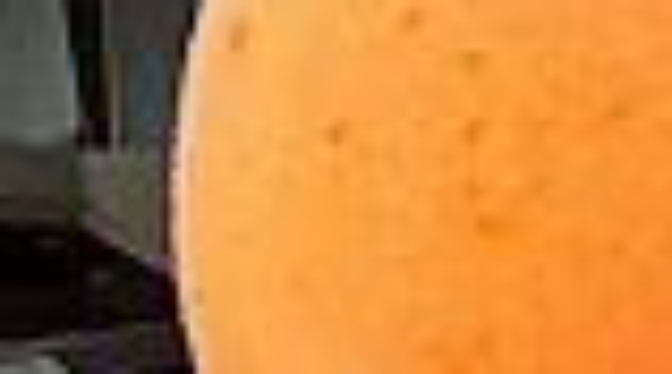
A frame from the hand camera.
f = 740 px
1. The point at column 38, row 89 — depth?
Approximately 56.1 cm
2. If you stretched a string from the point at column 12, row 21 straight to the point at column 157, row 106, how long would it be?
Approximately 13.7 cm
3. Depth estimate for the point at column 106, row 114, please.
Approximately 55.7 cm
